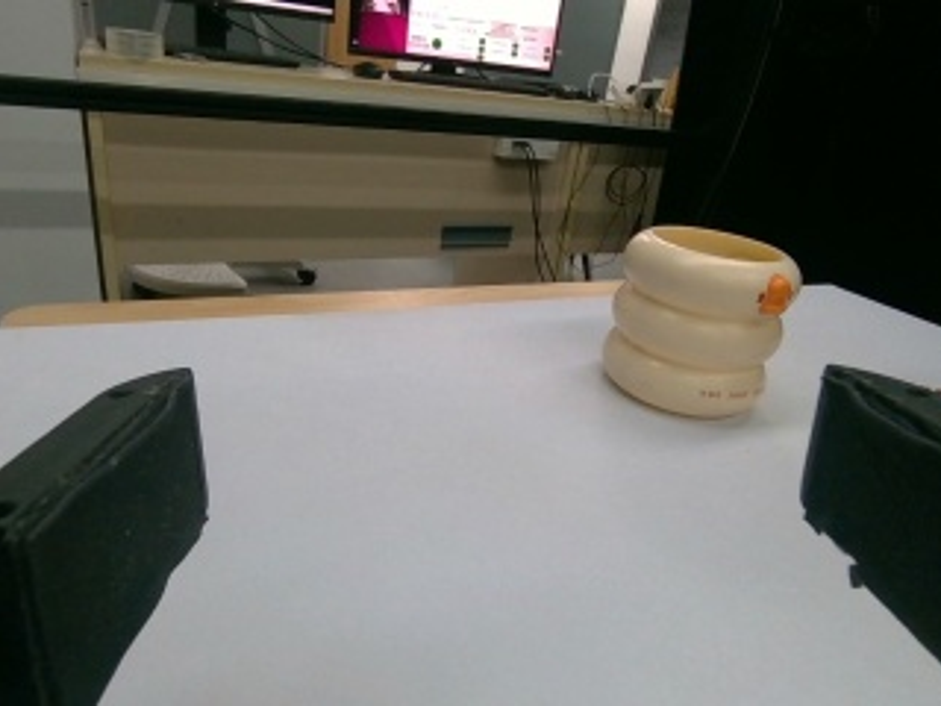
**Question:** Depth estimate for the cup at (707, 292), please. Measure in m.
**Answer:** Around 0.355 meters.

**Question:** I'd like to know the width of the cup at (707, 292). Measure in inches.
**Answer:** Around 3.9 inches.

